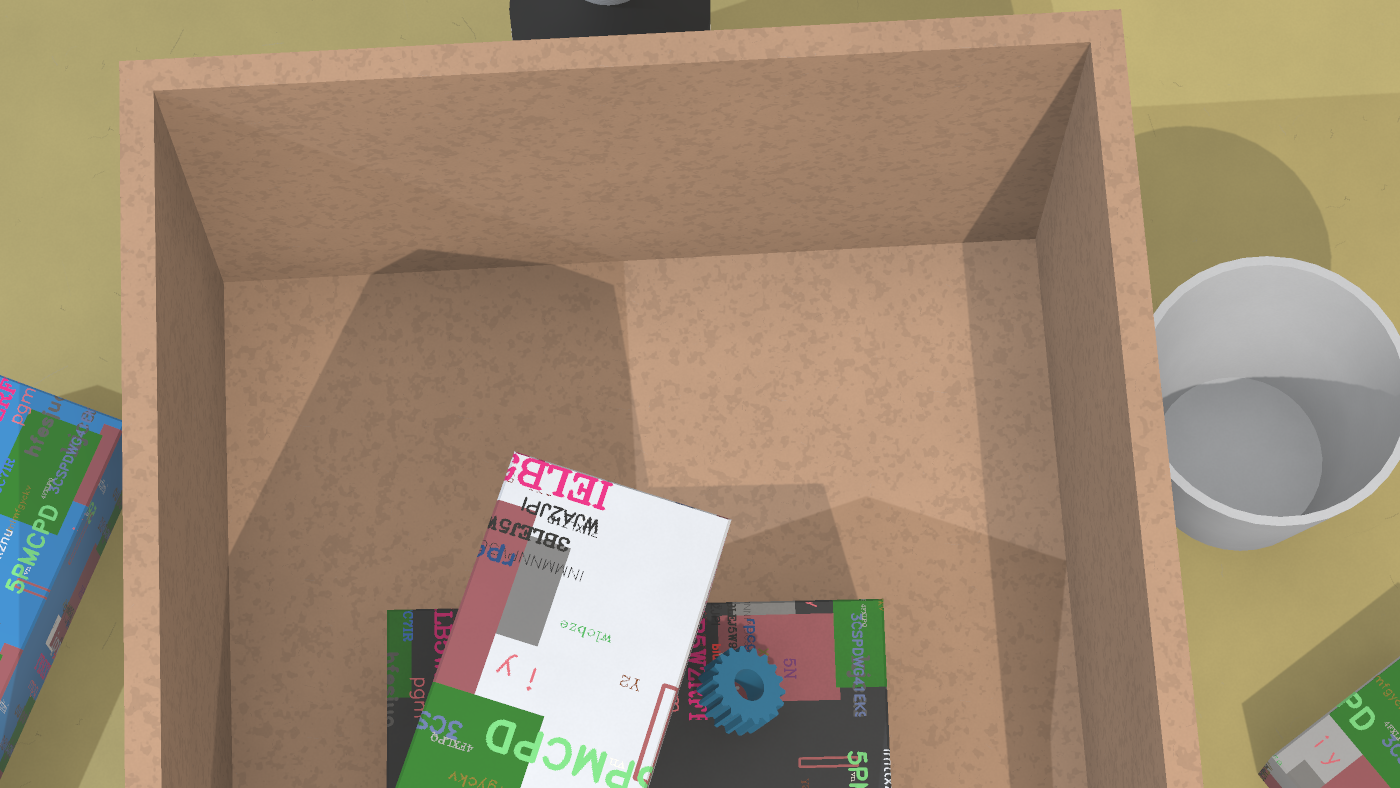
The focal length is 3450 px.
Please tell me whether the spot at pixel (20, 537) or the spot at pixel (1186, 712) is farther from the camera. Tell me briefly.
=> The spot at pixel (20, 537).
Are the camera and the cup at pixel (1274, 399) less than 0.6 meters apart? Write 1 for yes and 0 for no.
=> 0
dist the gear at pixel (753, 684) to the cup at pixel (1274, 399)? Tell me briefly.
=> roughly 0.225 meters
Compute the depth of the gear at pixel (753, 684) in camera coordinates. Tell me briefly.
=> 1.068 meters from the camera.
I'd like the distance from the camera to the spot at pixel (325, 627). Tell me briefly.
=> About 1.147 meters.
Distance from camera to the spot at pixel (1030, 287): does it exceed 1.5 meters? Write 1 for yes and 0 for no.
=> 0
